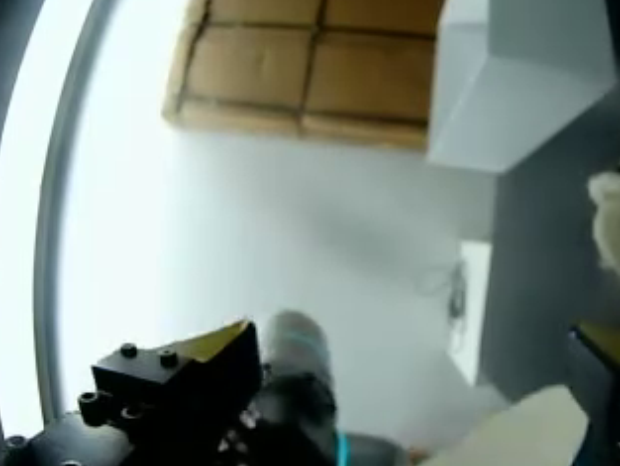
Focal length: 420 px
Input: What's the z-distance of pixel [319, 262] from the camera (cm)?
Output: 158.2 centimeters
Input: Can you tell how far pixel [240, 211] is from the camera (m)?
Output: 1.636 meters
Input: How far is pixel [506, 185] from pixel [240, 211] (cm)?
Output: 115.4 centimeters
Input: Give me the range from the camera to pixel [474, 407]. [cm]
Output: 149.5 centimeters
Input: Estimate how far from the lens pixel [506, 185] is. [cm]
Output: 65.1 centimeters
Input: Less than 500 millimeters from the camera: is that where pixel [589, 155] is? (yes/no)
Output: yes
